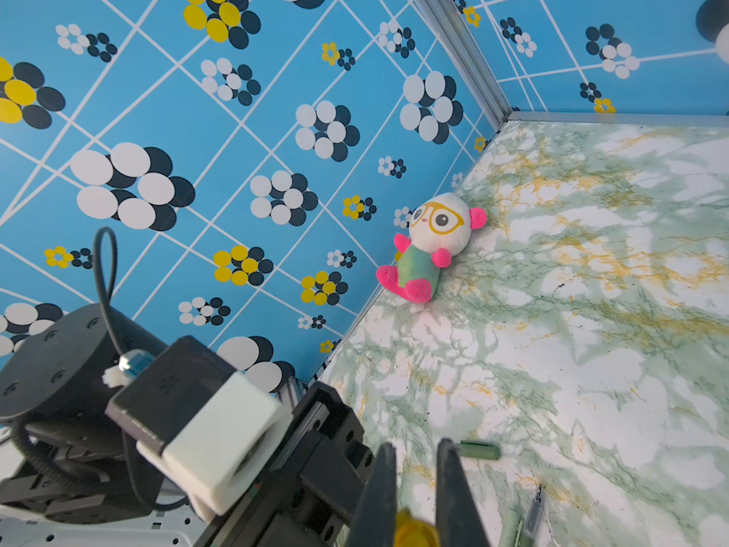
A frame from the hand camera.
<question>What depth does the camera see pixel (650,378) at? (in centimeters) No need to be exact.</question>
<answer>Looks like 30 cm.</answer>
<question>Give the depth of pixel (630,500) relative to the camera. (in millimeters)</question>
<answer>Around 271 mm.</answer>
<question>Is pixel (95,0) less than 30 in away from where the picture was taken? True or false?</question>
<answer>True</answer>
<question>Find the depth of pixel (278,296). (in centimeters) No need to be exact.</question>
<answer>That's 71 cm.</answer>
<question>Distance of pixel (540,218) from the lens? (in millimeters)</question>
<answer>It's roughly 485 mm from the lens.</answer>
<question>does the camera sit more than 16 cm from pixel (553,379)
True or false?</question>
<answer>True</answer>
